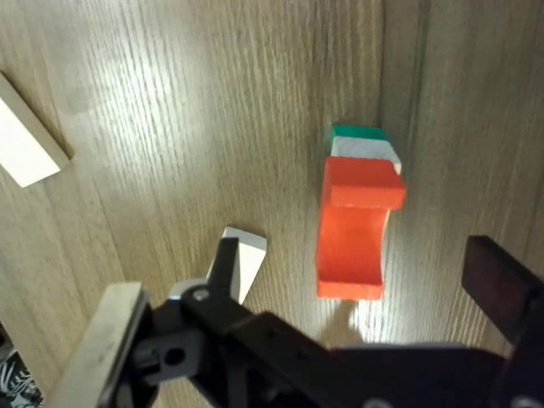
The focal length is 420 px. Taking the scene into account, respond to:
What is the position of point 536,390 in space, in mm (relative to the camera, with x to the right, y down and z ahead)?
(45, 32, 70)

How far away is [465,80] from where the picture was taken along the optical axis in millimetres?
227

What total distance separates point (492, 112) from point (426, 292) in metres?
0.139

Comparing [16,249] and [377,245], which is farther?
[16,249]

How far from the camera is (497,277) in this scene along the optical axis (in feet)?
0.428

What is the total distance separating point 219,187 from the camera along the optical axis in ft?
0.862

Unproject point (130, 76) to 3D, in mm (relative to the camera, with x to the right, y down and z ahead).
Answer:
(-77, -70, 229)

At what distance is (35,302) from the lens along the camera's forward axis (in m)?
0.312

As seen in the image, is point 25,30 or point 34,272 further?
point 34,272

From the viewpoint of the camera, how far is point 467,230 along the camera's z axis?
278mm

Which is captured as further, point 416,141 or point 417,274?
point 417,274

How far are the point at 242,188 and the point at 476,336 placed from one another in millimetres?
228

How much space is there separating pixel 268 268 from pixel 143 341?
0.198 meters

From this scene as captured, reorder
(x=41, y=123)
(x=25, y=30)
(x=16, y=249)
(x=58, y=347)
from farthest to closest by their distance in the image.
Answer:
1. (x=58, y=347)
2. (x=16, y=249)
3. (x=41, y=123)
4. (x=25, y=30)

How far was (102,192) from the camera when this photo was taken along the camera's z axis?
0.265m

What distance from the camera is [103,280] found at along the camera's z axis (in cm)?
30.1

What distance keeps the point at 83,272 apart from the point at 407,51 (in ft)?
0.836

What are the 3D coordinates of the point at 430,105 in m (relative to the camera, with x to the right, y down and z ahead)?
(0.090, -0.056, 0.234)

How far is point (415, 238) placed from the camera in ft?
0.923

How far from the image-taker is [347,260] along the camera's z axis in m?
0.191

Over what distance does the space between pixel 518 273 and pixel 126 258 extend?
0.244m

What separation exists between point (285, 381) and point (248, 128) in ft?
0.601

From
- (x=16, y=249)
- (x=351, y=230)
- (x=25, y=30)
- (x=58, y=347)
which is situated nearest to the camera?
(x=351, y=230)
